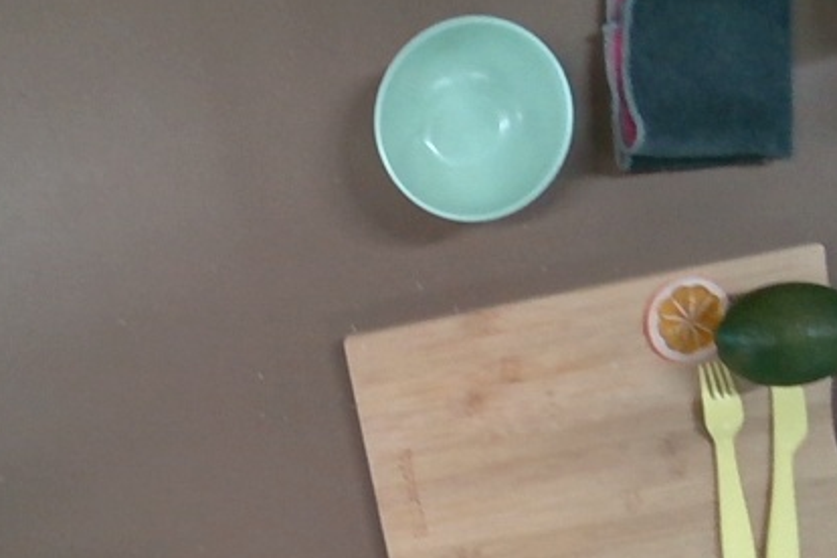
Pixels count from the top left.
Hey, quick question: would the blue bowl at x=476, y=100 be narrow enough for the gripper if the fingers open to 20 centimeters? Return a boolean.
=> True
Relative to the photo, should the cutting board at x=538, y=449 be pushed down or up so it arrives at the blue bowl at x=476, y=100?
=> Up
